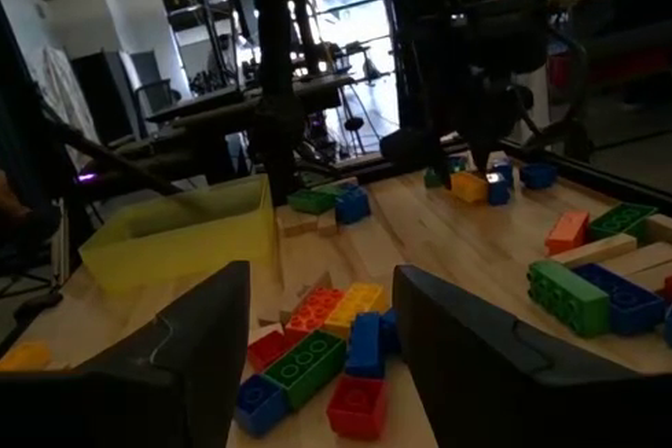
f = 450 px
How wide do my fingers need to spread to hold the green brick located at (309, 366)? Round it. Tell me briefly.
Around 4 centimeters, I'd say.

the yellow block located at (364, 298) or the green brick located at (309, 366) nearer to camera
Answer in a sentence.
The green brick is the nearer one.

